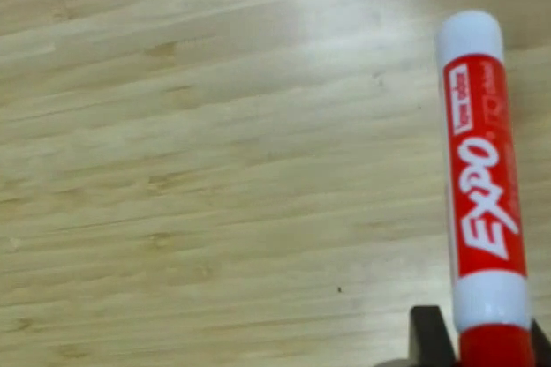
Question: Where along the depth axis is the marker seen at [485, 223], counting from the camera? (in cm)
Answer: roughly 15.5cm

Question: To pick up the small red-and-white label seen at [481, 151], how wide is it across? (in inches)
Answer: roughly 0.6in

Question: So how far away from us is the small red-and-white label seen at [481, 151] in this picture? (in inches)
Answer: roughly 6.4in

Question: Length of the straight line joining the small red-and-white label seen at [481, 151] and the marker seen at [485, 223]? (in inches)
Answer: roughly 0.8in

